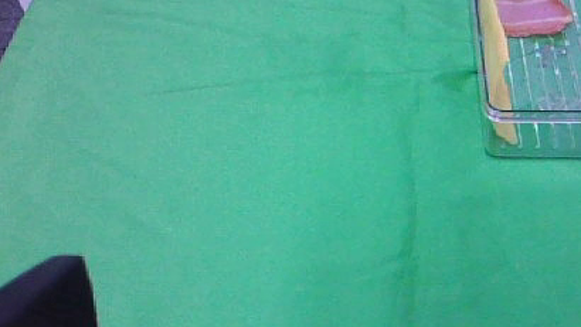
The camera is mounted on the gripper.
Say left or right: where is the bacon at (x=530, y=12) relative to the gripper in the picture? Right.
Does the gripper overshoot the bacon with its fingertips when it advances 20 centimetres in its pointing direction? No.
